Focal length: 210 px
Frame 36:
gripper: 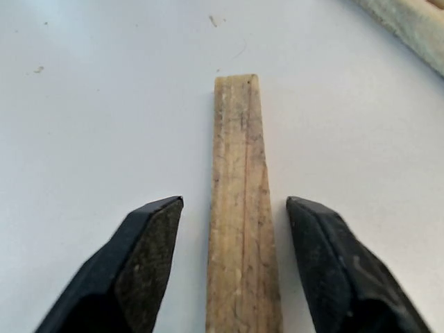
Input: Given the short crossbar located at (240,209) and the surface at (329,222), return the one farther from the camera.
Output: the short crossbar located at (240,209)
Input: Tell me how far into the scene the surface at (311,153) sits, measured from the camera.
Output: roughly 11.4 centimetres
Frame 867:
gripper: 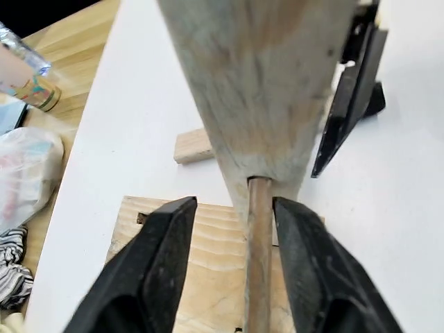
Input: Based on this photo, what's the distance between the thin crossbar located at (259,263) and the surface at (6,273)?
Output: roughly 43.0 centimetres
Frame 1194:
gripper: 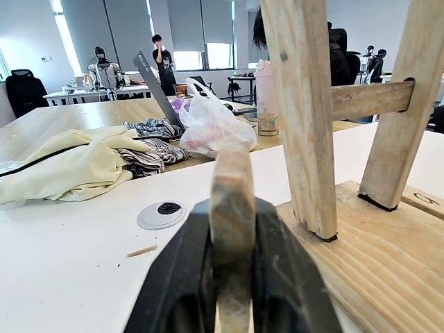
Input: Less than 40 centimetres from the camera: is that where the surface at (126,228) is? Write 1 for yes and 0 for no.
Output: 1
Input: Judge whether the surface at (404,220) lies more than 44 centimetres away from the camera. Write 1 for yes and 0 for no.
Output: 0
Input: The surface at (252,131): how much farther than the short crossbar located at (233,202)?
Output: roughly 35.9 centimetres
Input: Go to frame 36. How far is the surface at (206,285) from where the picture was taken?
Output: roughly 8.8 centimetres
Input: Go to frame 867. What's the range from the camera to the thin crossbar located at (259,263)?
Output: roughly 9.1 centimetres
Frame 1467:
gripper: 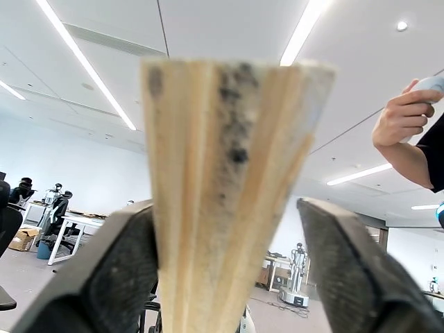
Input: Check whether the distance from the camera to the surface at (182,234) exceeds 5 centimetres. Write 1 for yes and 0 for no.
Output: 1
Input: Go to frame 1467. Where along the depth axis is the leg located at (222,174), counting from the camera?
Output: roughly 6.1 centimetres
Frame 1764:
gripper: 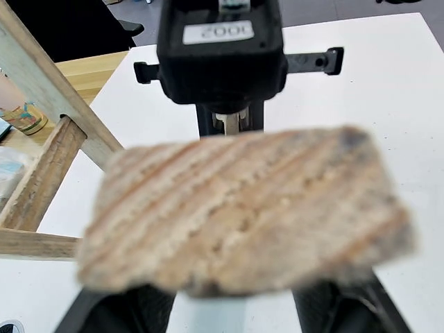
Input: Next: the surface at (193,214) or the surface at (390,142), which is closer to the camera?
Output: the surface at (193,214)
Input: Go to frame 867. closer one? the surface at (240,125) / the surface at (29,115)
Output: the surface at (240,125)
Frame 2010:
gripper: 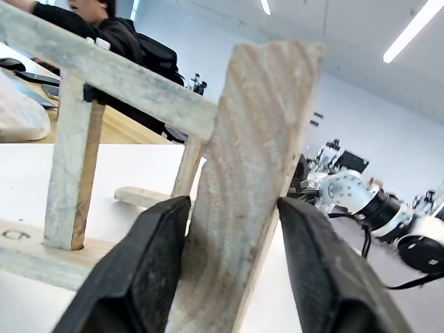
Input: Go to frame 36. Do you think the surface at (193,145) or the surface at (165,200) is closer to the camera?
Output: the surface at (165,200)
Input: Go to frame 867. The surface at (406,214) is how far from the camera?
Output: roughly 19.0 centimetres
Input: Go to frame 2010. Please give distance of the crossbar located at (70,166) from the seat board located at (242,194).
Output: roughly 8.3 centimetres
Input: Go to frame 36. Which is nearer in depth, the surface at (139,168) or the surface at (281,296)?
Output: the surface at (281,296)
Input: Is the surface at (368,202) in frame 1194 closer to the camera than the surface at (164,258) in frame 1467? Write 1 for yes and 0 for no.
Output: 0
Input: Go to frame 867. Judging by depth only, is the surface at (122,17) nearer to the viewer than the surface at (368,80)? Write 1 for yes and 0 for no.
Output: 0
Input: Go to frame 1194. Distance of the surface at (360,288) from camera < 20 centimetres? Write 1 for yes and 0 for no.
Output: 1
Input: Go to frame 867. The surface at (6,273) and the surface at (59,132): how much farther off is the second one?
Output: roughly 10.4 centimetres
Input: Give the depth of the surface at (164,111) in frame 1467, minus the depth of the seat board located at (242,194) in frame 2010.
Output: -3.1 centimetres
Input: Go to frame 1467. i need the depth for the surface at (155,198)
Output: roughly 7.0 centimetres
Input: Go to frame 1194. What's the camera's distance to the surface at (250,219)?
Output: roughly 6.1 centimetres
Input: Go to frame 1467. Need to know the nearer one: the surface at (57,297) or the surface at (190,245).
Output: the surface at (57,297)
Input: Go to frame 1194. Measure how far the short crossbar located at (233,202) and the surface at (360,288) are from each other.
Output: roughly 12.1 centimetres
